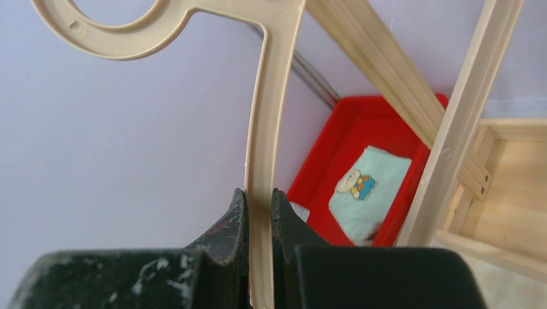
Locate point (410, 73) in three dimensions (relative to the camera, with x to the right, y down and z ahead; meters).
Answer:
(0.151, -0.091, 0.305)

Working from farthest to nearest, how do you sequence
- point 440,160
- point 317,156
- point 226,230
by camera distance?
1. point 317,156
2. point 440,160
3. point 226,230

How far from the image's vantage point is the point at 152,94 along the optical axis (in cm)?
53.5

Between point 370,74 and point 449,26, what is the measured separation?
0.303 m

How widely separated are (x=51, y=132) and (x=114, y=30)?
43.1 centimetres

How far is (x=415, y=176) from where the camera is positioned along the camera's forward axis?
1.703ft

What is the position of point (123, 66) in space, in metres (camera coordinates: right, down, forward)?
(-0.273, -0.164, 0.503)

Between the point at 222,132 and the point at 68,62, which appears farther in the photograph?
the point at 222,132

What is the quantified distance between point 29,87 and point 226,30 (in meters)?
0.371

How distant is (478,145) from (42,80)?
73.5cm

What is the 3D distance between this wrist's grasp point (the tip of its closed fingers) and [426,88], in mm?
276

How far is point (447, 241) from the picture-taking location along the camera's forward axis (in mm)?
436

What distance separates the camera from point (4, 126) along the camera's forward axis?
1.373 ft

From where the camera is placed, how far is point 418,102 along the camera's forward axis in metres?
0.322

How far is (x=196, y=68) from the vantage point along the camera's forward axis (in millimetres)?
580

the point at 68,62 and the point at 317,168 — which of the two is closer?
the point at 68,62

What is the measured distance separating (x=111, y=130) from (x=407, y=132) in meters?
0.621

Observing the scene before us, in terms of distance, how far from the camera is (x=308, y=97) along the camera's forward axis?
762mm

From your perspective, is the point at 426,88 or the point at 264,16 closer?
the point at 264,16

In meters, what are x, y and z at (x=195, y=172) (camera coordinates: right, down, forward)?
(-0.168, 0.035, 0.596)

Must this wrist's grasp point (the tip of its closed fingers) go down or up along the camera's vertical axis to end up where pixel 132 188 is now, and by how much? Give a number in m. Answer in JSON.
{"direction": "down", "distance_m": 0.041}

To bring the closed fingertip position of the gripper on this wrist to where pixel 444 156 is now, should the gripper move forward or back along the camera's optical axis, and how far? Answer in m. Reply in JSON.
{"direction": "forward", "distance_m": 0.034}

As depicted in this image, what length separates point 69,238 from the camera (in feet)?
1.558

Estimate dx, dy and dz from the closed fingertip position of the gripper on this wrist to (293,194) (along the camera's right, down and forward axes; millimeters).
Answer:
(54, 79, 576)

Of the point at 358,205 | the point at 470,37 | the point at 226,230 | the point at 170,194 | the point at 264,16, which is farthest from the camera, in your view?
the point at 358,205

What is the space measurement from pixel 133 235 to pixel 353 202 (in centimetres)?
46.3

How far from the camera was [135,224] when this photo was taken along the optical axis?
53.5cm
